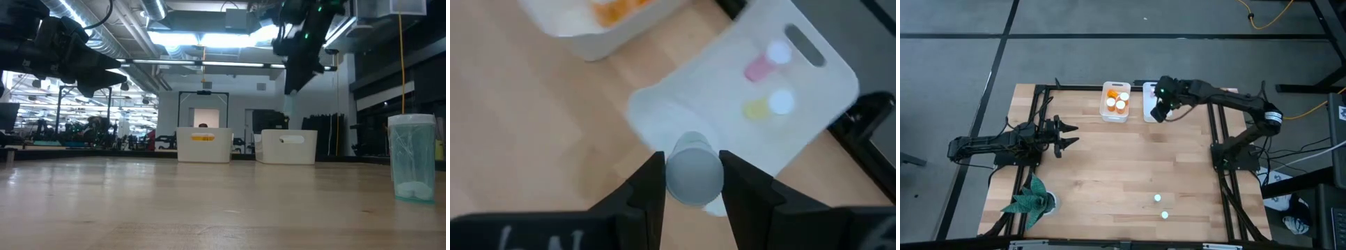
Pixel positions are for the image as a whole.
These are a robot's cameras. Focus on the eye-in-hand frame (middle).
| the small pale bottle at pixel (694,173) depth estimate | 0.094 m |
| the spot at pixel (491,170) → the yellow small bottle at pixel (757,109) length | 0.323 m |
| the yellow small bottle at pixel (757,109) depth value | 0.276 m |
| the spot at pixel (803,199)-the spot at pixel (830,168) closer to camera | The spot at pixel (803,199) |
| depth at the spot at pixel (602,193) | 0.264 m |
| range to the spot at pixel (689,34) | 0.293 m |
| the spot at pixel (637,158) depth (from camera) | 0.272 m |
